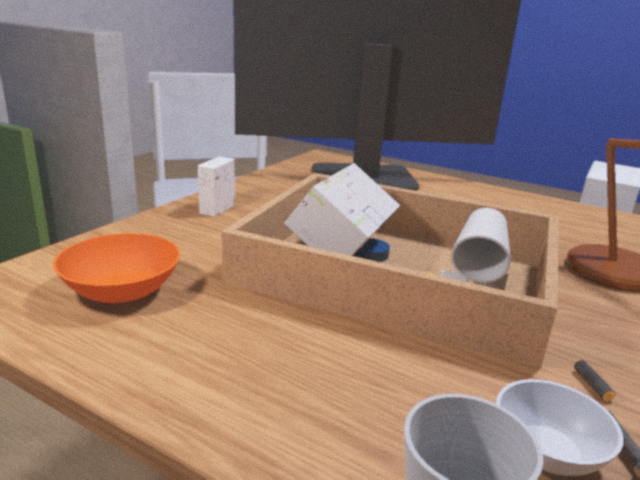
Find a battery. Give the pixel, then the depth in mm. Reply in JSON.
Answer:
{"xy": [594, 380], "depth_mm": 545}

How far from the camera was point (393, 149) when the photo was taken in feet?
14.014

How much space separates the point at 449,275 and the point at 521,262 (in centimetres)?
19.3

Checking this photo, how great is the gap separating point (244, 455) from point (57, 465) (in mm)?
1152

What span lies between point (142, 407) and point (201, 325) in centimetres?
14.1

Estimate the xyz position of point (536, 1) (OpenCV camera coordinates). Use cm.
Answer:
(140.4, -154.7, 347.2)

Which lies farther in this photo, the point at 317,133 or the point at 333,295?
the point at 317,133

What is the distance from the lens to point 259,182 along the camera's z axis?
1112 millimetres

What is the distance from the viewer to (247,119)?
110.5 centimetres

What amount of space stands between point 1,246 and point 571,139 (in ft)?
11.192

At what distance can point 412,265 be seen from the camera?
78.6 centimetres

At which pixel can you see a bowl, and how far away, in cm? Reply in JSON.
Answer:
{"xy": [117, 266], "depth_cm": 71.6}

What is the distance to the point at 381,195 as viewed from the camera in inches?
31.04

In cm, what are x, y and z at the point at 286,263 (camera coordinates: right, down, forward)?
(-4.1, 2.9, 66.0)

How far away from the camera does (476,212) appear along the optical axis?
0.705 meters

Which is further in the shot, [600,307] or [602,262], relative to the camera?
[602,262]

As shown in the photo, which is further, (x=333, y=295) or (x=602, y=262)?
(x=602, y=262)

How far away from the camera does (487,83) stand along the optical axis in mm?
1114

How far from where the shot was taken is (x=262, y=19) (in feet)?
3.380
